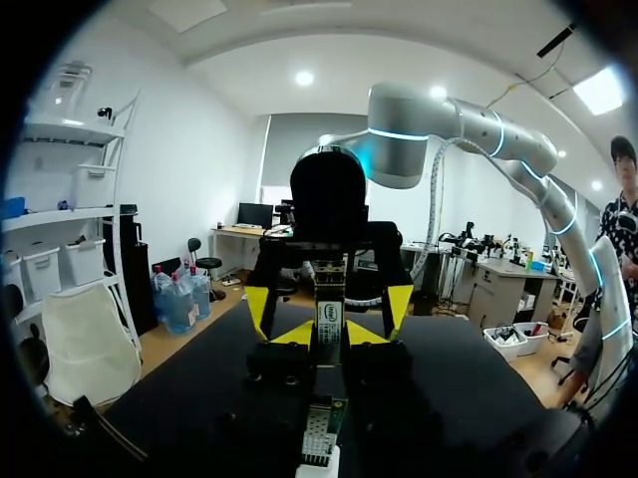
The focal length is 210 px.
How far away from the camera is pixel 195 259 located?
2140mm

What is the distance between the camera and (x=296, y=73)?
1717 mm

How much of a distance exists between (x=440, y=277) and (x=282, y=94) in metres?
3.119

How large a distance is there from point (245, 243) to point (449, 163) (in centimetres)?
338.3

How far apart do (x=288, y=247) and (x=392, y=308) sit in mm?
109

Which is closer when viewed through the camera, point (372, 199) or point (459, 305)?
point (459, 305)

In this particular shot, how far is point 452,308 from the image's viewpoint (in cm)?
222.6

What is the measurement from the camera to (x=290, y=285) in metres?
2.042

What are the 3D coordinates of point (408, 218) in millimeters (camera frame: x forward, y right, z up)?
(2751, 1102, 346)

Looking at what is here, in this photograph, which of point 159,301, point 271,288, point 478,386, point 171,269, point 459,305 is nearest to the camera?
point 271,288

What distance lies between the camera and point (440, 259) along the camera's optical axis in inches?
92.91

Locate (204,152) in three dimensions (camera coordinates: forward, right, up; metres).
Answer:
(2.071, -1.516, 1.112)

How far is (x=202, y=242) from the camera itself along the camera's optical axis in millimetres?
2326

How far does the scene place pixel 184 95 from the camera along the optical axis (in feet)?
4.674

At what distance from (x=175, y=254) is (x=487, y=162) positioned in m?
4.400

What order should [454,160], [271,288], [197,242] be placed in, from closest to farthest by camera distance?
[271,288] < [197,242] < [454,160]

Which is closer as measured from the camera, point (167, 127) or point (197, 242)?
point (167, 127)

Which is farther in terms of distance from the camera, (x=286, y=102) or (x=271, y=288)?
(x=286, y=102)

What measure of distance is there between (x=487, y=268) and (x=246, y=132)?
11.888ft

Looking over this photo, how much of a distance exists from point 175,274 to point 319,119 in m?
2.786

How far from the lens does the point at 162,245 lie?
167.2 cm

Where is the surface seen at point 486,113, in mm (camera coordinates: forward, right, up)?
(228, 271, 224)

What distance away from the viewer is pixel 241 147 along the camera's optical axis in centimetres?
279.1
